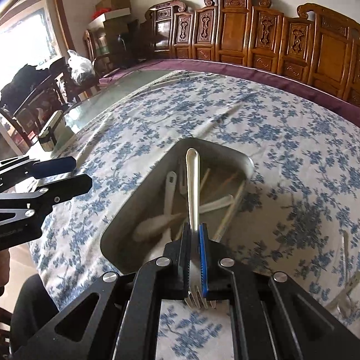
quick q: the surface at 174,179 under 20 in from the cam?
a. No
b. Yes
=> b
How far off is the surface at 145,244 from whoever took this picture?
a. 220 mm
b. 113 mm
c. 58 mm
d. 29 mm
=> a
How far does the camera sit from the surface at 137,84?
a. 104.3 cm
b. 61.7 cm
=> b
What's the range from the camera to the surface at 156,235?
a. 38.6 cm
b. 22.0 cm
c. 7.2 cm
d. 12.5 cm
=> b
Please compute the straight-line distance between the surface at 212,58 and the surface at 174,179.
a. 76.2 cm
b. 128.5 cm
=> b
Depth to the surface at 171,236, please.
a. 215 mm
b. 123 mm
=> a
